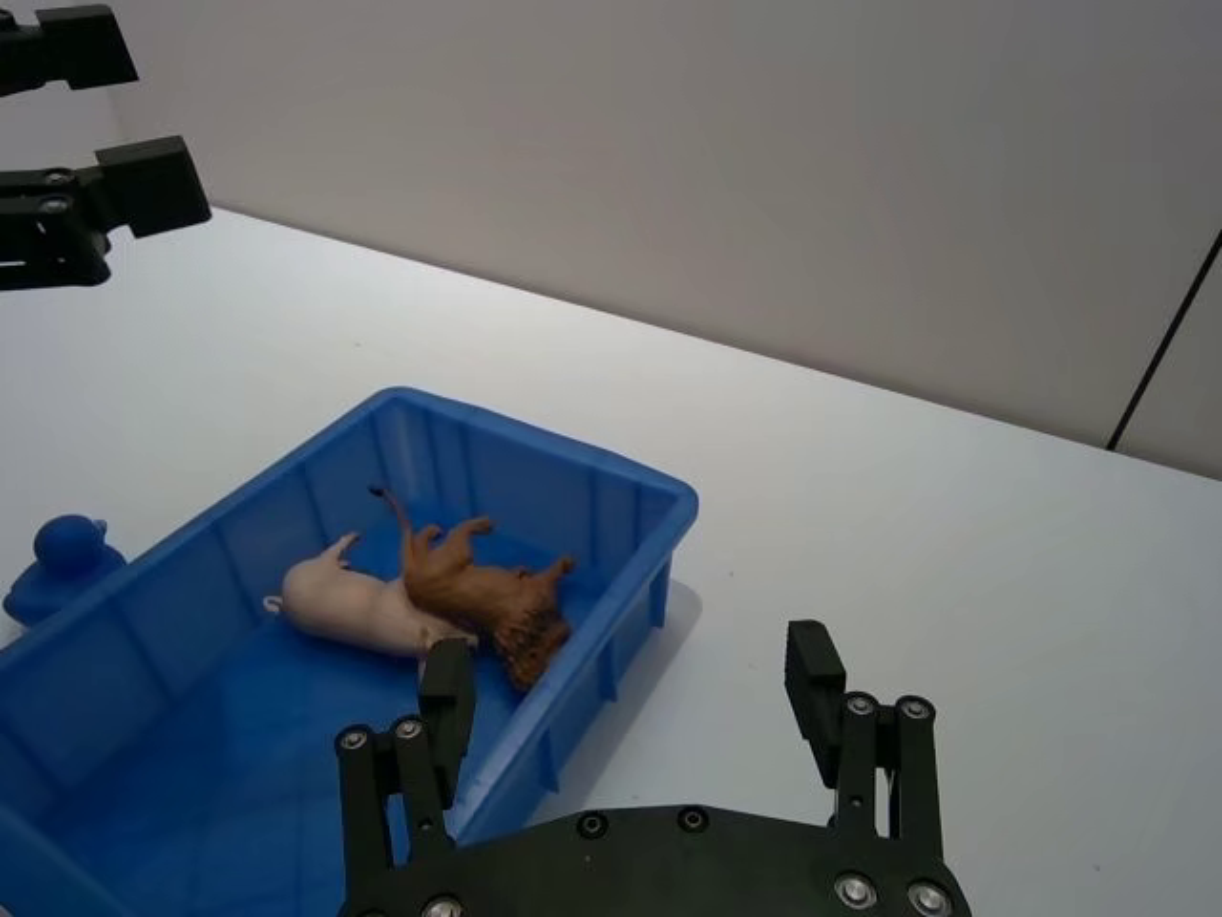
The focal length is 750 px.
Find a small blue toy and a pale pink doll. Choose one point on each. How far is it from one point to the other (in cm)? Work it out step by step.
Small blue toy: pixel (60, 556), depth ≈ 34.7 cm
Pale pink doll: pixel (361, 597), depth ≈ 33.1 cm
Offset across the image ≈ 14.8 cm
Depth offset = 34.7 − 33.1 = 1.6 cm
Distance = √(offset across the image² + depth offset²) = √(14.8² + 1.6²) = 14.9 cm
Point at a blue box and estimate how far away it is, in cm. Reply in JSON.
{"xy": [548, 442], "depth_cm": 35.5}
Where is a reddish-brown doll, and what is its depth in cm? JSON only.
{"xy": [491, 589], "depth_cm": 32.8}
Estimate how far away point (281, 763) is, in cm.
30.0
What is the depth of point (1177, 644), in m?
0.355
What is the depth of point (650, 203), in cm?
54.6
